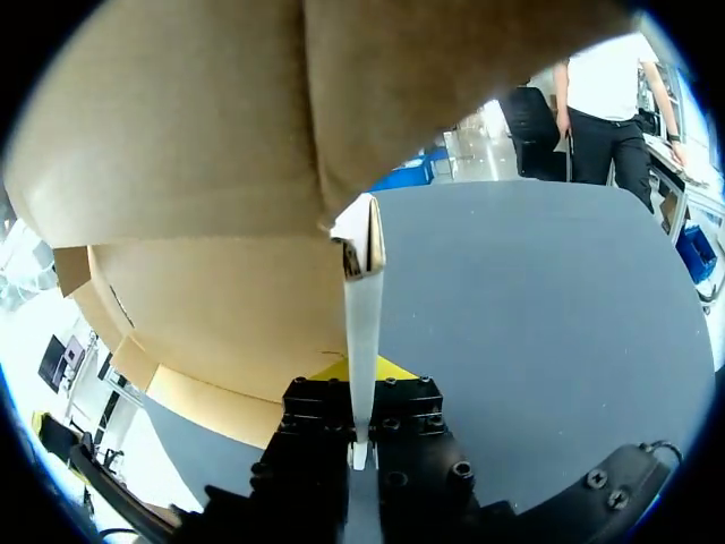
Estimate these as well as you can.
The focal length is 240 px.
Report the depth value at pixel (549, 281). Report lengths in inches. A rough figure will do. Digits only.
8

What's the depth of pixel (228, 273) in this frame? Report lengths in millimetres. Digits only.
90

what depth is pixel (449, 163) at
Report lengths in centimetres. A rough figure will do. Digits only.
222

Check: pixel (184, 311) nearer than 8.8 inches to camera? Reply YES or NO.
YES

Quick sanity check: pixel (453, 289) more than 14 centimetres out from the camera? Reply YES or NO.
YES

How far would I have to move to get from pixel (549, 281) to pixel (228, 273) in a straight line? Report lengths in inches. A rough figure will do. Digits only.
12

